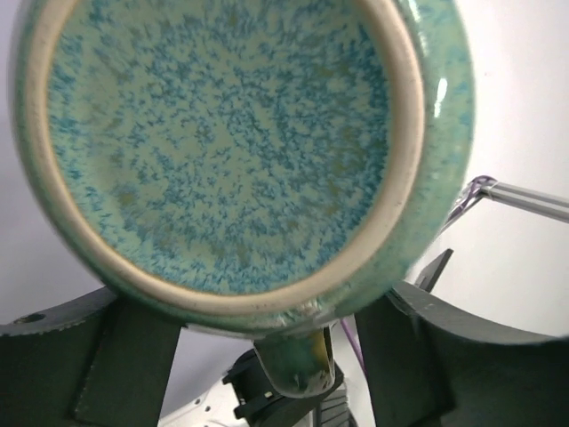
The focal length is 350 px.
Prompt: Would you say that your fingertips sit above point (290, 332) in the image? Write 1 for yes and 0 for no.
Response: 1

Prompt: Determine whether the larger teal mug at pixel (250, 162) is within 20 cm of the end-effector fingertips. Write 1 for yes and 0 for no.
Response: 1

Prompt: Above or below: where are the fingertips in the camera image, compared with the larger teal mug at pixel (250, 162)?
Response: below

